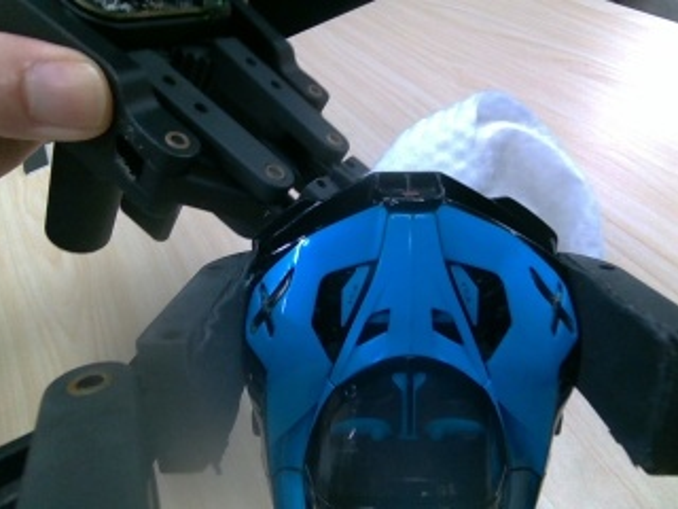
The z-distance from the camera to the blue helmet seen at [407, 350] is 3 in.
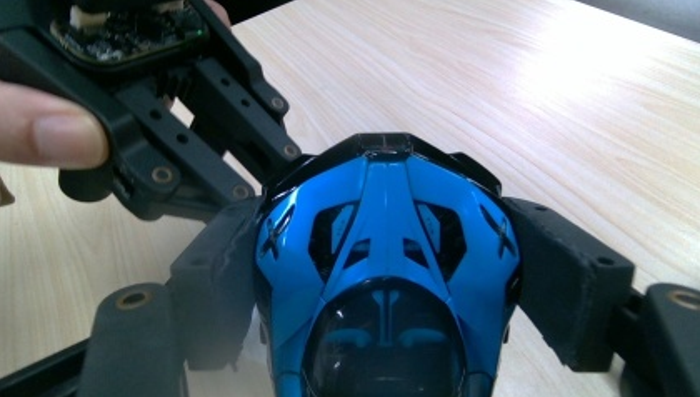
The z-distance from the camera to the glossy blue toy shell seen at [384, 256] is 3 in.
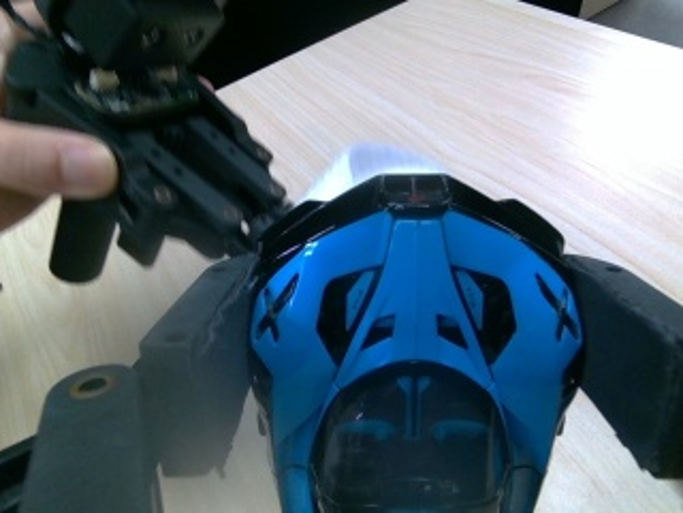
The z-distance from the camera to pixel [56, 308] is 13 in.
